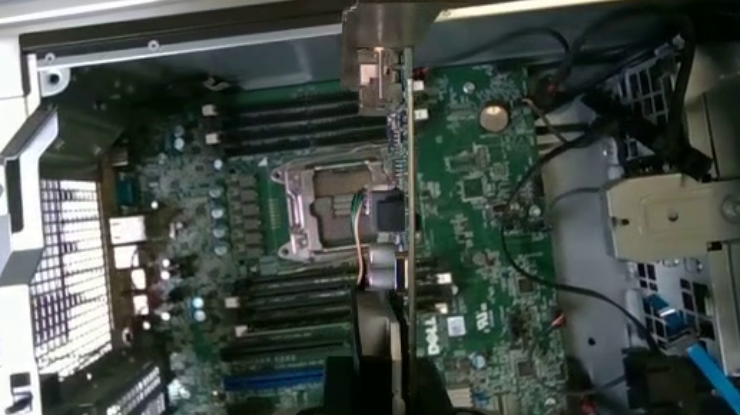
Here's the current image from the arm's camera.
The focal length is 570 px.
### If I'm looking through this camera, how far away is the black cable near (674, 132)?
32.2 cm

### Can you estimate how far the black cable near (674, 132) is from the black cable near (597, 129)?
5.5 cm

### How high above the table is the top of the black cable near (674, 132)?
12.8 cm

